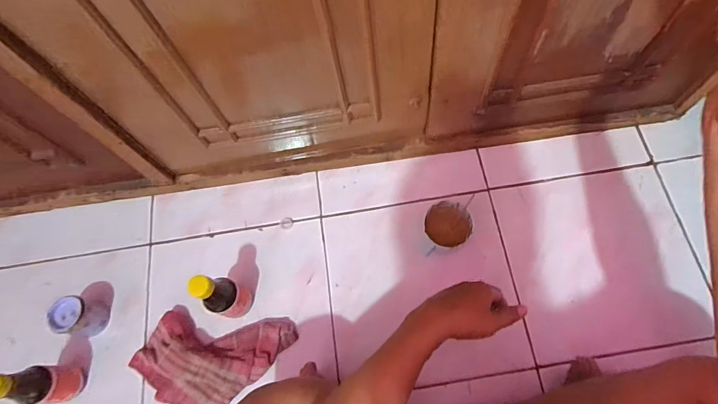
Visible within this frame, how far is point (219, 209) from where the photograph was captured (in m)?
0.771

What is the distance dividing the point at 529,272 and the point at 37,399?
796 mm

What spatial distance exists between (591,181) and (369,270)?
42.2cm

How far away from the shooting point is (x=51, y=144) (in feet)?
2.301

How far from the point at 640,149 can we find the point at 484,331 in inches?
19.88

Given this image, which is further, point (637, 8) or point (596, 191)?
point (596, 191)

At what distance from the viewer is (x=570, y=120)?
0.705m

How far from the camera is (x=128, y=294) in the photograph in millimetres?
728

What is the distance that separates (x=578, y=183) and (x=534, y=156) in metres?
0.090

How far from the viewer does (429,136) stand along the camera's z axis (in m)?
0.724

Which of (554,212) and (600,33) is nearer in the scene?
(600,33)

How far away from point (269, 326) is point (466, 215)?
14.21 inches

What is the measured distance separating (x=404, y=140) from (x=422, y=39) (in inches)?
8.67

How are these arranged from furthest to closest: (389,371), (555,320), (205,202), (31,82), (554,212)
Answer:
(205,202) > (554,212) > (555,320) > (31,82) > (389,371)

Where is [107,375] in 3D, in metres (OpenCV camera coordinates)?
(-0.426, 0.297, 0.717)

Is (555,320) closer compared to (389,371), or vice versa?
(389,371)

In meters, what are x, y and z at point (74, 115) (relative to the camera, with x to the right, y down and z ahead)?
(-0.348, -0.105, 0.536)

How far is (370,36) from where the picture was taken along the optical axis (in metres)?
0.508

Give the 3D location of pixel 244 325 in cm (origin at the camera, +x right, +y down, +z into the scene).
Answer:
(-18.8, 20.5, 68.3)

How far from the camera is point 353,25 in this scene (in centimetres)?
49.1

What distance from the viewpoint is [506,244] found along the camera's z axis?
0.677m

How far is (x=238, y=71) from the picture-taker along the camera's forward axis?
0.827 metres

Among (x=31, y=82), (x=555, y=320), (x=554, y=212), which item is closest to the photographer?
(x=31, y=82)
